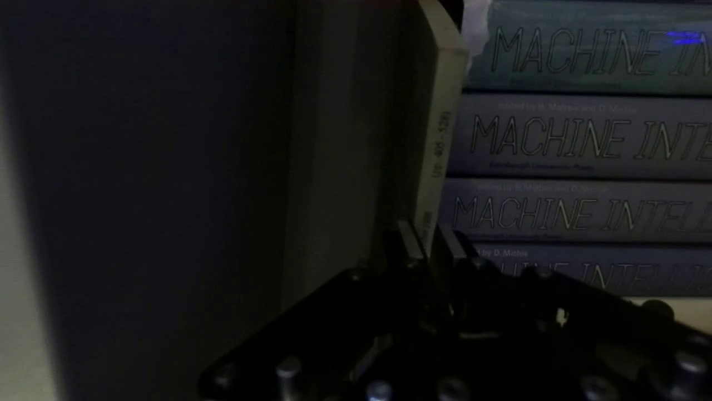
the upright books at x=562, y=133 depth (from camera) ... 7.5 in
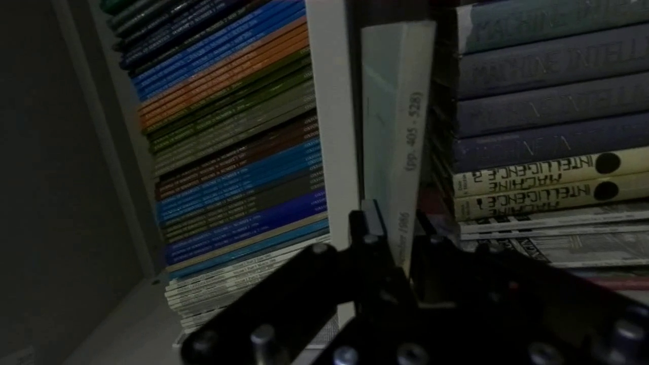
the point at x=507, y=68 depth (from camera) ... 13.2 in
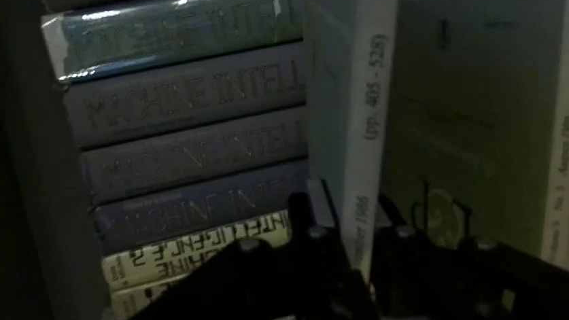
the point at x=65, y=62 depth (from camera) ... 10.9 in
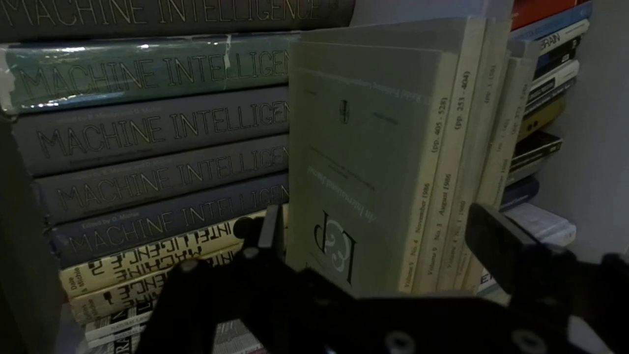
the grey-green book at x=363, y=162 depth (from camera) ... 8.0 in
